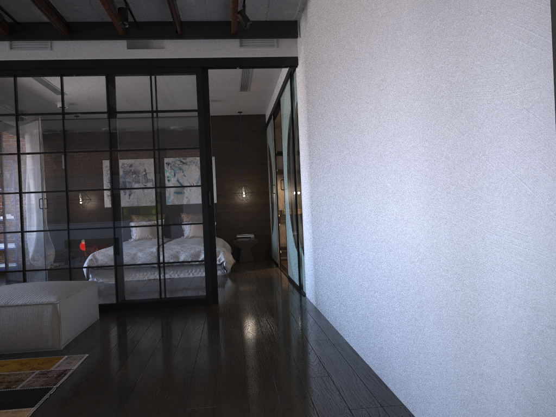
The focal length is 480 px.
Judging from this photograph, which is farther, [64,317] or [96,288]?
[96,288]

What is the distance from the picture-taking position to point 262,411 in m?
2.20

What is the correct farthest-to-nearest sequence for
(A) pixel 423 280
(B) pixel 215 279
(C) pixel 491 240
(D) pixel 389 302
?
(B) pixel 215 279 → (D) pixel 389 302 → (A) pixel 423 280 → (C) pixel 491 240

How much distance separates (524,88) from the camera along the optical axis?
4.00ft

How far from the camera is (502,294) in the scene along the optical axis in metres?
1.36

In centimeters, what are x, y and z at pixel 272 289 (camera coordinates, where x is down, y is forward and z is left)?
(90, 558, 6)

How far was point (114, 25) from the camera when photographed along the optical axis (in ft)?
14.6

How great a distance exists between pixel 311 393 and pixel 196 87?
3347 mm

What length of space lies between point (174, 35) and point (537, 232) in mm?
4070

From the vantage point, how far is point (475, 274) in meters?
1.51

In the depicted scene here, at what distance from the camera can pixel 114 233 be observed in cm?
469

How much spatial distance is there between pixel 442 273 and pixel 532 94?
0.75 m

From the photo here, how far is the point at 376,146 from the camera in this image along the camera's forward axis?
244cm

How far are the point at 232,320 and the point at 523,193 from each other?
3.17 meters

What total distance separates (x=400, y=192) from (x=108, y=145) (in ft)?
11.2

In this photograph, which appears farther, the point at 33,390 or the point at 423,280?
the point at 33,390

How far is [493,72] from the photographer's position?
1.35m

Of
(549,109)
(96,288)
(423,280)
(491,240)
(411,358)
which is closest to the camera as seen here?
(549,109)

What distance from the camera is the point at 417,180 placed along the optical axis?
6.35 feet

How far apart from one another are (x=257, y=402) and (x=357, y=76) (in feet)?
5.98

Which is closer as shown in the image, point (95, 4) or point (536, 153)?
point (536, 153)

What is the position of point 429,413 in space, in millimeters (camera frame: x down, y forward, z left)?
(803, 1915, -603)

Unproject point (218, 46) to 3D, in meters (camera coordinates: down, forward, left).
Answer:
(-1.63, 4.77, 0.59)
